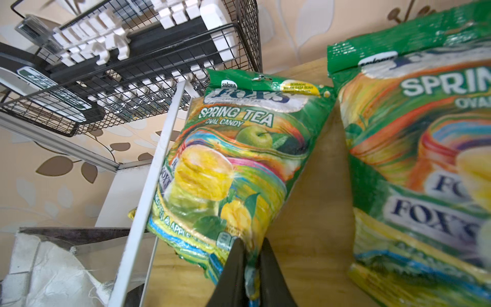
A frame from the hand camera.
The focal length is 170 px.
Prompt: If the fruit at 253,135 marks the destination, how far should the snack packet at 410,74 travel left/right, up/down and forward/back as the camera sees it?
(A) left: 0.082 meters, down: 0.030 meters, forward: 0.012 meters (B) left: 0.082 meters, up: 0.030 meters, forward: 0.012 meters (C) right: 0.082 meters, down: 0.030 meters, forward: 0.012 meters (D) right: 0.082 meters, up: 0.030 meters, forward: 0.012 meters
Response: A

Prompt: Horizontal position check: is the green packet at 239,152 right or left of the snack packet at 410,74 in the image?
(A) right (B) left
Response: B

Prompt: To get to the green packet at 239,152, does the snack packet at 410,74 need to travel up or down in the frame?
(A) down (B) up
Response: A

